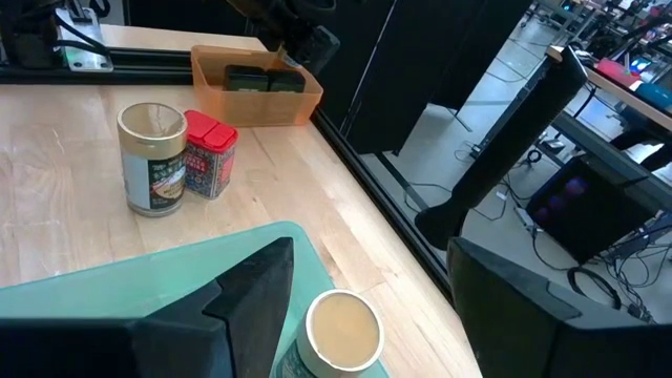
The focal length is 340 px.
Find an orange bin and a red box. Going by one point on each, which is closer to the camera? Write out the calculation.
Orange bin: pixel (242, 108), depth ~ 49.8 cm
Red box: pixel (211, 135), depth ~ 36.8 cm
Depths: 36.8 < 49.8
Closer: red box
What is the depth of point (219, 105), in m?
0.479
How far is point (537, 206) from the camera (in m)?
2.175
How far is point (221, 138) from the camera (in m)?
0.371
